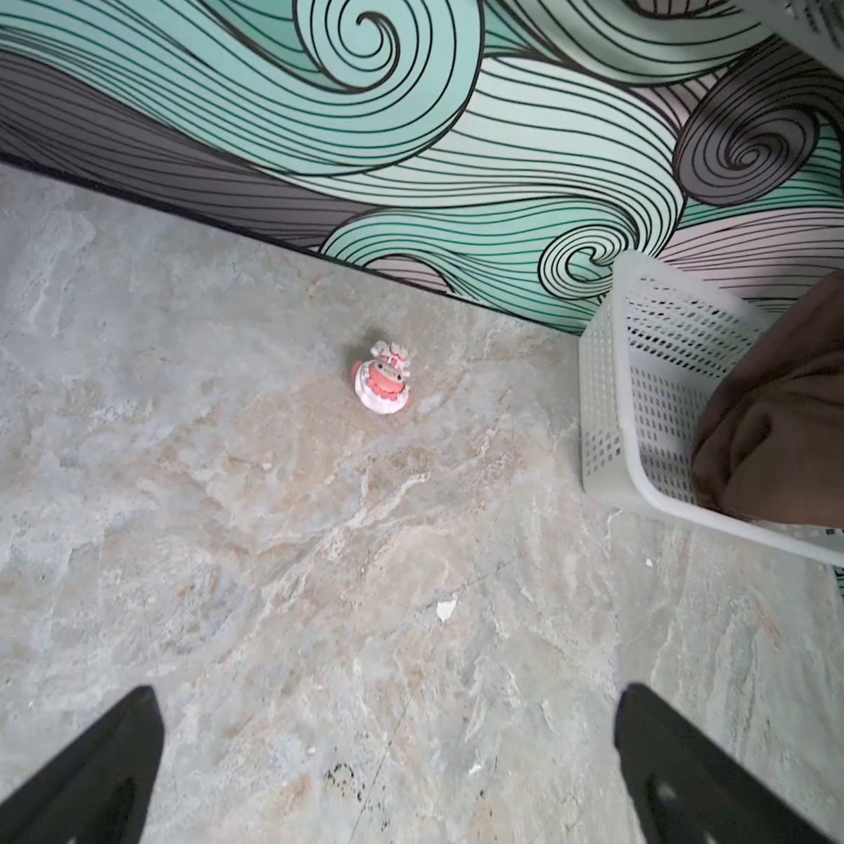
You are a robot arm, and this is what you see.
Give the depth of the small pink-and-white figurine relative to the camera. Answer in centimeters. Answer: About 41.7 cm.
